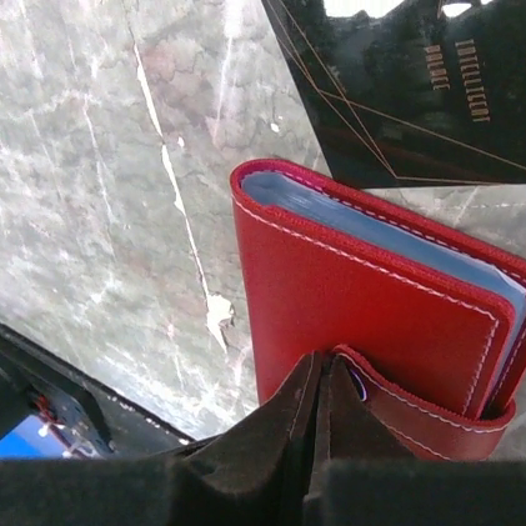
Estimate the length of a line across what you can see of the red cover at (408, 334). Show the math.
Actual span ≈ 7.3 cm
Edge pixels: (243, 268), (520, 380)
Apparent span = √((520 − 243)² + (380 − 268)²) = 299 px
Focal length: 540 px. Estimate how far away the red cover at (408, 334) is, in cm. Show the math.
Depth = focal length × actual span / apparent span = 540 × 7.3 / 299 = 13.2 cm
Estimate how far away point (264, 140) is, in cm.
13.3
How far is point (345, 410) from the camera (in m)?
0.099
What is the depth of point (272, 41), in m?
0.114
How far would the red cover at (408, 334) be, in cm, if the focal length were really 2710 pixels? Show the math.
Depth = focal length × actual span / apparent span = 2710 × 7.3 / 299 = 66.2 cm
